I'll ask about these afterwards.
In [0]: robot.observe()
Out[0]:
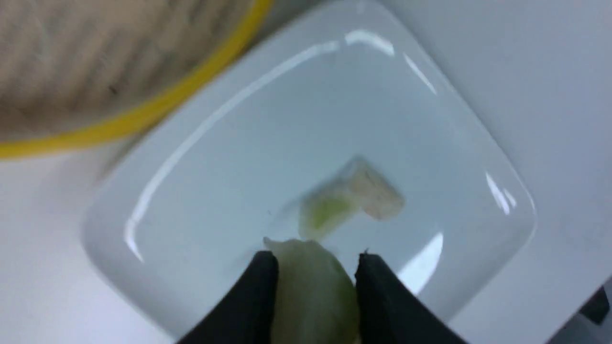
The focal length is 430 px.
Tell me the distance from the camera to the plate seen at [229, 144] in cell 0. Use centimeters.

26.1 centimeters

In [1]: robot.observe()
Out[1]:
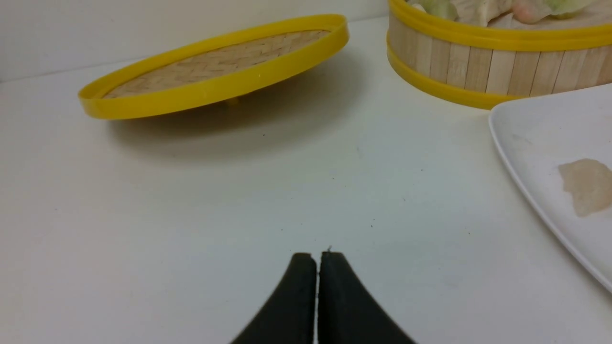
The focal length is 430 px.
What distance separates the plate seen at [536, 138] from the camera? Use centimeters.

34.5 centimeters

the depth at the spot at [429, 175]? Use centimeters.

33.5 centimeters

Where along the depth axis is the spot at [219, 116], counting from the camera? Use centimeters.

43.0 centimeters

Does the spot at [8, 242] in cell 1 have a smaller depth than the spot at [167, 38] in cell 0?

No

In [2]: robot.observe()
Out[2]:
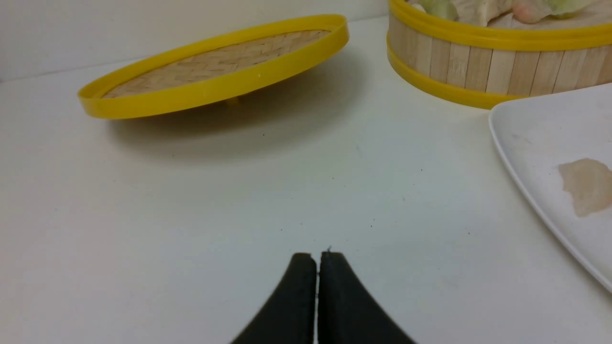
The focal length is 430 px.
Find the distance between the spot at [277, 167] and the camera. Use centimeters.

36.2 centimeters

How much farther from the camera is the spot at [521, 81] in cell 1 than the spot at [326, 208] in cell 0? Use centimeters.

9.0 centimeters

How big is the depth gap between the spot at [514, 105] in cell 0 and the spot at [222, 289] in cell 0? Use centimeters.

5.4 centimeters

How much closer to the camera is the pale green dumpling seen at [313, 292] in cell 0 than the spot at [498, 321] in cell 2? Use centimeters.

13.1 centimeters

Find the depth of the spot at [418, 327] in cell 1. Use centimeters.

24.3 centimeters

